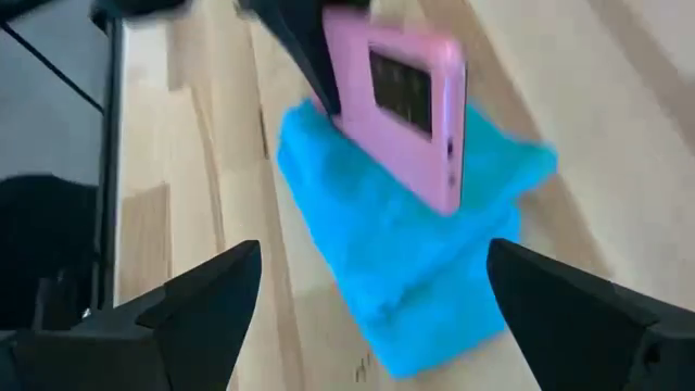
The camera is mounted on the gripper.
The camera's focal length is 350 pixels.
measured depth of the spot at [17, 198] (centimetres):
48.0
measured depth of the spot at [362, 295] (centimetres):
19.8
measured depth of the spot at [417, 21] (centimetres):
28.2
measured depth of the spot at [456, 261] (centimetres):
19.7
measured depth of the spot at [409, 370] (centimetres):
18.6
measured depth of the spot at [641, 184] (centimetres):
19.3
